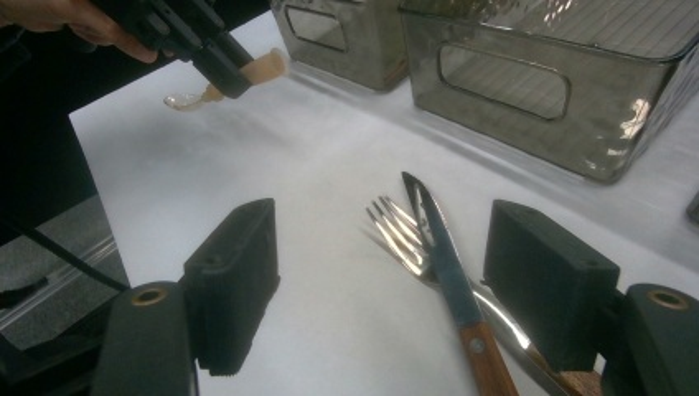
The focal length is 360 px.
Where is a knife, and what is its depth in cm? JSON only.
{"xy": [488, 368], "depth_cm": 14.3}
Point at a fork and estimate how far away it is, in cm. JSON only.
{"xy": [396, 225], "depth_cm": 21.4}
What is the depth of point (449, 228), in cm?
20.4
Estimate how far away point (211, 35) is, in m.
0.272
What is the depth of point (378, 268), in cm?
19.8
